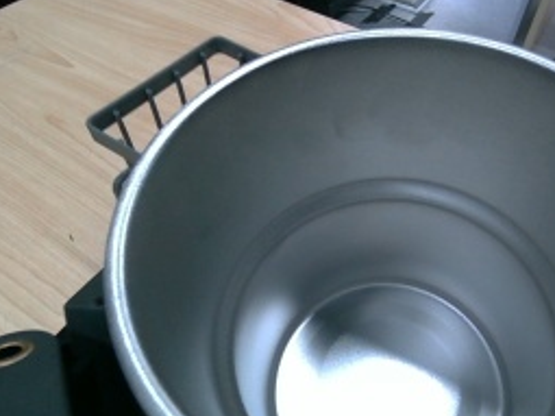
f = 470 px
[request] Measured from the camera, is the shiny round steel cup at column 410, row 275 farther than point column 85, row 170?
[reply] no
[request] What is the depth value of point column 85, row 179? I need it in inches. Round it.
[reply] I'd say 14 inches.
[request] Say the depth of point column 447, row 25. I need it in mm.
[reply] 1624 millimeters from the camera.
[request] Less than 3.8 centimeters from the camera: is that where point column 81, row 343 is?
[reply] no
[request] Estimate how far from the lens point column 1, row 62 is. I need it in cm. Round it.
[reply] Roughly 44 centimeters from the viewpoint.
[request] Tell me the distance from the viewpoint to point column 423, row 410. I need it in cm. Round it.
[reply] It's 10 centimeters away.
